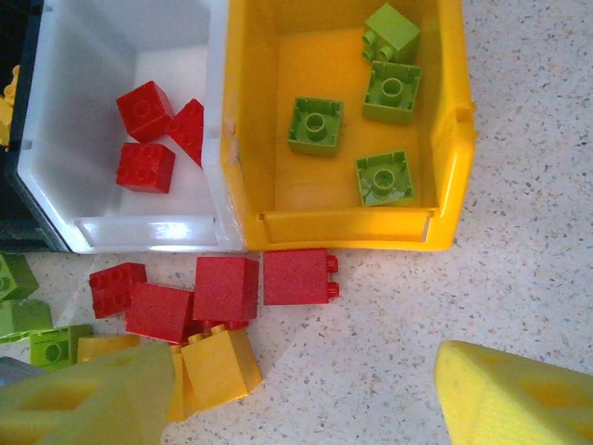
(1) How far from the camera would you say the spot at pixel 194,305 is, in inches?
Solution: ~8.7 in
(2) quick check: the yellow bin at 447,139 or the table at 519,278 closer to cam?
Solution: the yellow bin
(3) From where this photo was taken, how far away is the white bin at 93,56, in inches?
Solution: ~9.8 in
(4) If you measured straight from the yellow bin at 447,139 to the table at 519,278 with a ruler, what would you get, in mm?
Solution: ~108 mm
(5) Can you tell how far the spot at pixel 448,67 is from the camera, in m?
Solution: ~0.174 m
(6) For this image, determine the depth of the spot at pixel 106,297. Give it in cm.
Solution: ~24.3 cm
